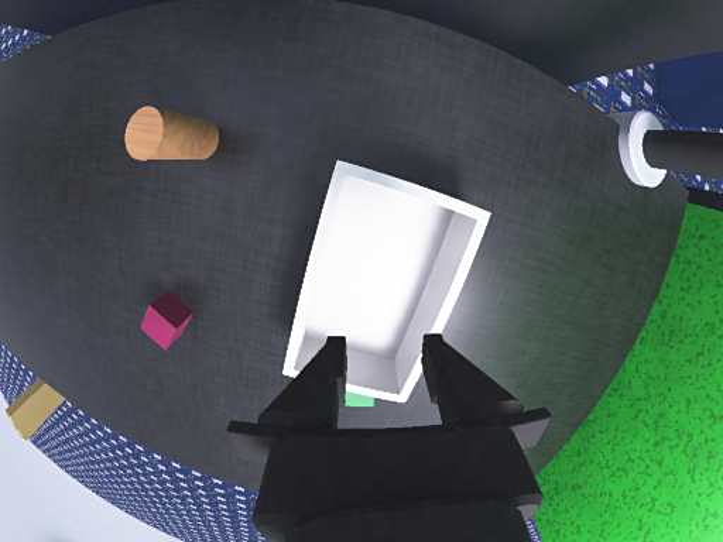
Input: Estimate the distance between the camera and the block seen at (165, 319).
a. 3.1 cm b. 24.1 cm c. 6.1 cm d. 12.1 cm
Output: b
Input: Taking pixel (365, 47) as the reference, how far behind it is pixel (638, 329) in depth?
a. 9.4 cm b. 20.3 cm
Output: a
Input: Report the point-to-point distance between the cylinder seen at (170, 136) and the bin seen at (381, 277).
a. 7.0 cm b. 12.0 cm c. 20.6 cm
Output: c
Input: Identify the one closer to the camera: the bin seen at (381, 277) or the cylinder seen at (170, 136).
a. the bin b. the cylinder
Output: b
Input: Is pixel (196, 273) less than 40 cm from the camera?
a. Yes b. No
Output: a
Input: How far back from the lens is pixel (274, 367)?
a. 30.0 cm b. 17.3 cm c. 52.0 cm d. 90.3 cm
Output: a
